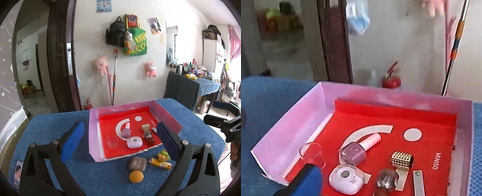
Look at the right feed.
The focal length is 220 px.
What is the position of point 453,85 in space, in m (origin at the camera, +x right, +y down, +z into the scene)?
(0.571, -0.078, 1.299)

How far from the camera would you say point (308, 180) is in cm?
10.0

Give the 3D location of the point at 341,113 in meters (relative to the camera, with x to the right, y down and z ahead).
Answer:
(-0.043, 0.034, 0.468)

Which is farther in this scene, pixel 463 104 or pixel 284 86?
pixel 284 86

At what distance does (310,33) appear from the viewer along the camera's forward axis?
1.575 meters

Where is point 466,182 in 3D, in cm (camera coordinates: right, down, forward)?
(12.0, 10.2, 23.0)

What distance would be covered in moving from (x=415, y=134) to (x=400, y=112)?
0.169 ft

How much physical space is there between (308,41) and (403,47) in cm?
74.4

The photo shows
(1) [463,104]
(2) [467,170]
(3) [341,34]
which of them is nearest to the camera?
(2) [467,170]

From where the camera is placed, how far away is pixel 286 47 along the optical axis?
3.415m

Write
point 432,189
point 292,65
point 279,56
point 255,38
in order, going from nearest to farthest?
1. point 432,189
2. point 255,38
3. point 292,65
4. point 279,56

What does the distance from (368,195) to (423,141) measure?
0.139m

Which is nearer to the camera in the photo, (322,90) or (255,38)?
(322,90)

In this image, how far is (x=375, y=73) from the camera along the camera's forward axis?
1.478 meters

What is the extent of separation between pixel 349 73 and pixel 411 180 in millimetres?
586

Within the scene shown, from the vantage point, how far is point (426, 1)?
1.027 meters

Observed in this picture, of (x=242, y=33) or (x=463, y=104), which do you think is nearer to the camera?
(x=463, y=104)

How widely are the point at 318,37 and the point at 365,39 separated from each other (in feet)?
1.135

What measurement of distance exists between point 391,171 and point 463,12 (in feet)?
3.178

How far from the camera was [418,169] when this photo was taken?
0.322m

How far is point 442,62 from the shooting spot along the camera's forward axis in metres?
1.259

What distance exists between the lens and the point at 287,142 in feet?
1.269

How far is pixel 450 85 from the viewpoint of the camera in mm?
1311
